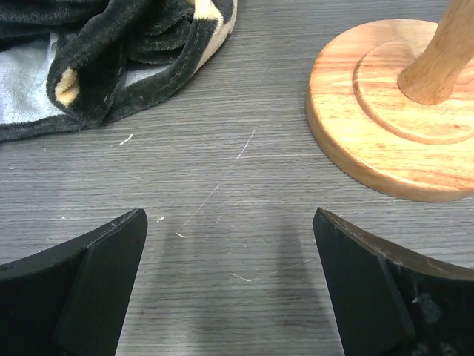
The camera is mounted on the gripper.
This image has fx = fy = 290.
Measured only along the gripper's pointing direction, how far away from the fingertips is the wooden stand at pixel column 392, row 111, in meters?
0.075
Does the wooden stand at pixel column 392, row 111 sit on the left-hand side of the gripper in this picture? Return a boolean.
false
